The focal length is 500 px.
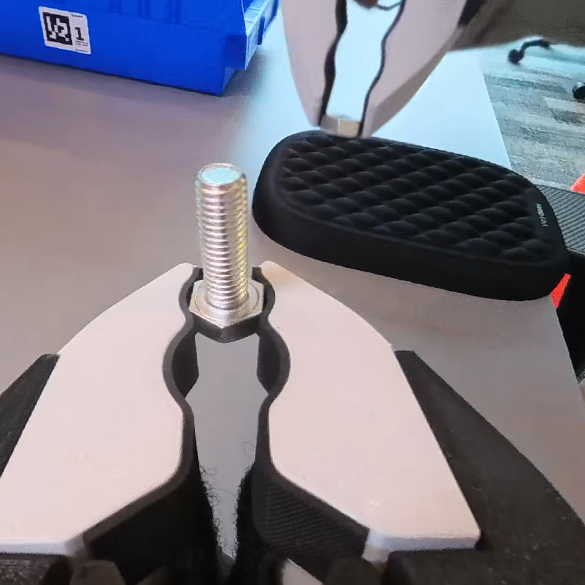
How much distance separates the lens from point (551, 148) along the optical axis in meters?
2.098

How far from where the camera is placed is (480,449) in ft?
0.261

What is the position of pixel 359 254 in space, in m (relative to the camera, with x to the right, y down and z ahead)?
(0.034, -0.021, 0.283)

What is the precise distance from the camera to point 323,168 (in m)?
0.320

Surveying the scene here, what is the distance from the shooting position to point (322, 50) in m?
0.207

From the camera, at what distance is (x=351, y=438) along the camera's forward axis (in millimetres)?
79

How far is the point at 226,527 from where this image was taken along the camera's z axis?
175 millimetres

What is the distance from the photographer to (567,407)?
0.246 metres

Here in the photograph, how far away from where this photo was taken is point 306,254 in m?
0.288

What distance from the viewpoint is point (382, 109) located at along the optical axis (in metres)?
0.218
